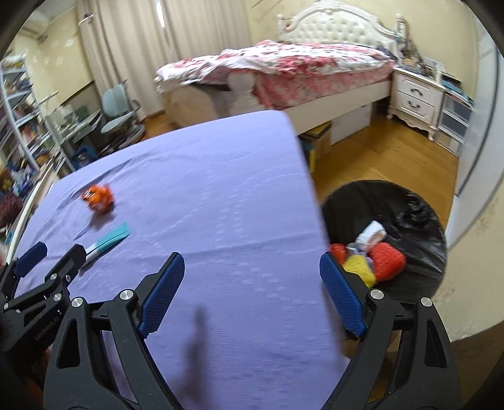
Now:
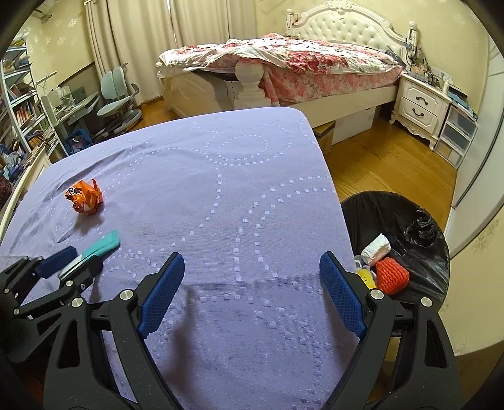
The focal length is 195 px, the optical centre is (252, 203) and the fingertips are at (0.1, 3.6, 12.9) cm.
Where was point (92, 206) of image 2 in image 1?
[105, 206]
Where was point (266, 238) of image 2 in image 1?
[244, 215]
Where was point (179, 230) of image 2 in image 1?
[176, 215]
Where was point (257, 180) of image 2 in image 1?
[239, 172]
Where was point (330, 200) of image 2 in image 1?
[298, 183]
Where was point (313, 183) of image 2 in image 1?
[285, 170]
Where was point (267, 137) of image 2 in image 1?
[250, 138]
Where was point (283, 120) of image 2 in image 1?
[266, 122]
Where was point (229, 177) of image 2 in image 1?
[216, 172]
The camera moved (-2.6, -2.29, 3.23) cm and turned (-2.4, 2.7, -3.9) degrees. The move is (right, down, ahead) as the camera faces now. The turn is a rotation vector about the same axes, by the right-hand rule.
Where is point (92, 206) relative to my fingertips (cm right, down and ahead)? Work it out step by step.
Same point in image 1: (105, 206)
Lens distortion: too large to triangulate
Depth by eye ≈ 17.0 cm
Right of the camera ≈ -18.8 cm
Down from the camera ≈ 0.4 cm
From the fingertips = (right, down, depth) - fingertips = (-18.8, 0.4, 17.0) - (0.1, 3.6, 12.9) = (-18.9, -3.2, 4.1) cm
Between the fingers? no
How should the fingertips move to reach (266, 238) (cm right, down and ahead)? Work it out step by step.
Same point in image 1: (244, 215)
Lens distortion: small
Without the rotation = (244, 215) rotated by (2.4, -2.7, 3.9) degrees = (234, 206)
Disparity in x = 234 - 266 = -32 px
Pixels from centre = 234 - 252 = -18 px
Depth = (focal length · move right - pixels from centre · move ahead) / disparity = (195 · (-2.6) - (-18) · 3.23) / (-32) = (-507 - (-58.14)) / (-32) = -448.86 / (-32) = 14.0 cm
Right of the camera = (x - centre x) · depth / focal length = (266 - 252) · 14.0 / 195 = 1.0 cm
Down from the camera = (y - centre y) · depth / focal length = (238 - 203) · 14.0 / 195 = 2.5 cm
From the fingertips = (right, down, depth) - fingertips = (1.0, 2.5, 14.0) - (0.1, 3.6, 12.9) = (0.9, -1.1, 1.1) cm
Between the fingers? maybe
